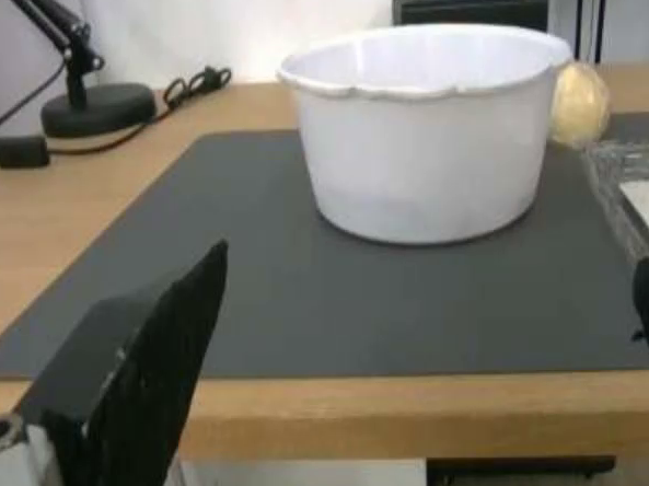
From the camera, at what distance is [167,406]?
101 millimetres

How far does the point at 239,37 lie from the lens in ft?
2.925

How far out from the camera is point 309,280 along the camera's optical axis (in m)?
0.358

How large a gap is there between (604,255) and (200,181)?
365mm

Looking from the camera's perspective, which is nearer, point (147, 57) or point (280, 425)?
point (280, 425)

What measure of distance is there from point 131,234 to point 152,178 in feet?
0.398

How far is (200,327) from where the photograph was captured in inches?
4.54

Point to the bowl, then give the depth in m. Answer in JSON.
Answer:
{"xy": [427, 130], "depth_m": 0.335}

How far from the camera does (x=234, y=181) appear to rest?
0.523m

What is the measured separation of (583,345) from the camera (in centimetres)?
27.2

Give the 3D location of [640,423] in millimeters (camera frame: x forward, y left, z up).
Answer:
(235, -150, -64)

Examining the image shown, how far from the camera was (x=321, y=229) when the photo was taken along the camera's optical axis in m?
0.419

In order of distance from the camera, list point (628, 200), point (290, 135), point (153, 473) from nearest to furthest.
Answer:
point (153, 473)
point (628, 200)
point (290, 135)

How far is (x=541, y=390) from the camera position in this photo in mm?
251

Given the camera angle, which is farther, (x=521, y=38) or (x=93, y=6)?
(x=93, y=6)

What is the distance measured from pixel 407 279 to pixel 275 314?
87 mm

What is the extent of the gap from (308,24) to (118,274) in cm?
55.9

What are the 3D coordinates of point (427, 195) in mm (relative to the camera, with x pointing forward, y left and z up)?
(354, -69, 24)
